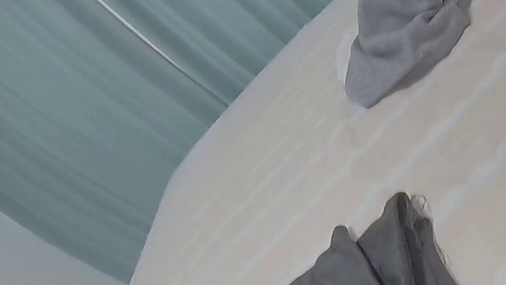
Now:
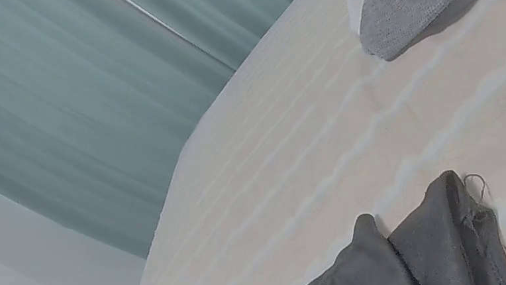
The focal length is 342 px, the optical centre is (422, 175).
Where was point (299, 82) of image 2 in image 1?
[291, 120]
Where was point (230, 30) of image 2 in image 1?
[226, 66]
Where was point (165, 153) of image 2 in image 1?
[154, 178]
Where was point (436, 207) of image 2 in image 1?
[390, 215]
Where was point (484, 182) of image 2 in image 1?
[426, 200]
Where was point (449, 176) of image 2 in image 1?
[401, 195]
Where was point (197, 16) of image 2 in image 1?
[196, 50]
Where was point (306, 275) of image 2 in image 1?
[291, 274]
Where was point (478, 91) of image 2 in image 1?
[429, 134]
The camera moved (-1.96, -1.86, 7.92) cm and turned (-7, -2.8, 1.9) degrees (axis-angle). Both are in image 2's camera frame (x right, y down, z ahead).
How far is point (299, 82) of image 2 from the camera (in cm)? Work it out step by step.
In image 1: (291, 120)
Lens distortion: too large to triangulate
Depth by eye ≈ 52.5 cm
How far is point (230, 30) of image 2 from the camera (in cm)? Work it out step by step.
In image 1: (226, 66)
Lens distortion: too large to triangulate
Depth by eye ≈ 134.3 cm
